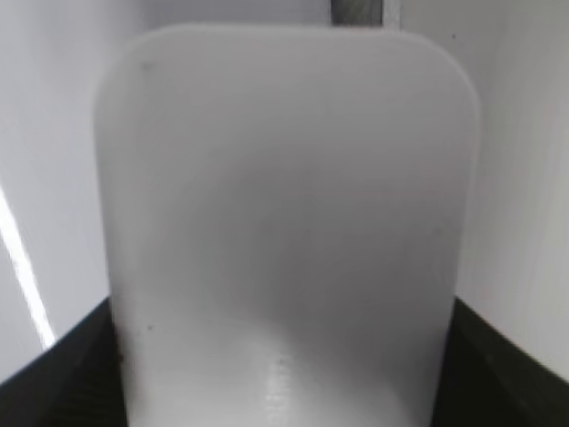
Query: How far into the scene is the spot at pixel (510,168), counting from the camera?
Result: It's roughly 17.8 cm from the lens.
Query: Could you tell me how far apart the spot at pixel (385,273) and the spot at pixel (224,125) really are?
Result: The distance is about 4.2 cm.
Query: At what distance from the camera does the spot at pixel (353,85) appear?
Result: Depth: 9.4 cm.
Query: how far between the spot at pixel (148,322) and the spot at pixel (510,168)
Result: It comes to 12.9 cm.
Query: Taking depth into account, what's the distance between the spot at pixel (251,292) and the spot at pixel (353,85)?
Result: Around 4.2 cm.
Query: I'd like the distance from the camera to the spot at pixel (70,334).
Result: Looks like 9.6 cm.
